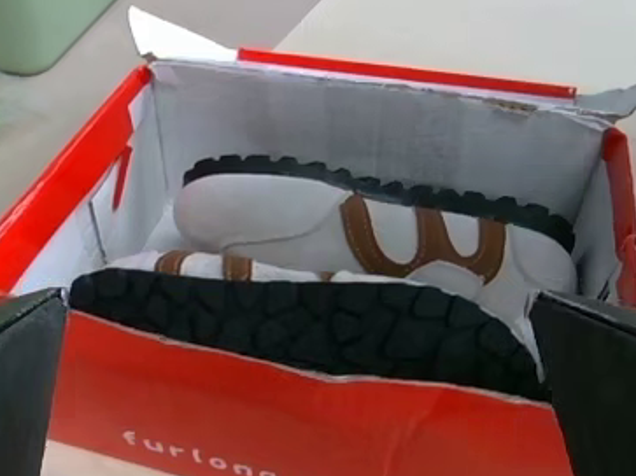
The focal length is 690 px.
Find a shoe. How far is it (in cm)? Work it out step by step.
Position in the image: (284, 212)
Edges: (188, 175), (574, 288)
Size in pixels = √((574 - 188)² + (288 - 175)²) = 402 px
True size ≈ 15.1 cm
Distance = focal length · true size / size in pixels = 690 · 15.1 / 402 = 25.9 cm
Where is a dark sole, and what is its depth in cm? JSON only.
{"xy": [377, 329], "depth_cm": 20.1}
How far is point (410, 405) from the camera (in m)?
0.177
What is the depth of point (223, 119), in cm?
30.4
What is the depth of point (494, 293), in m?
0.237
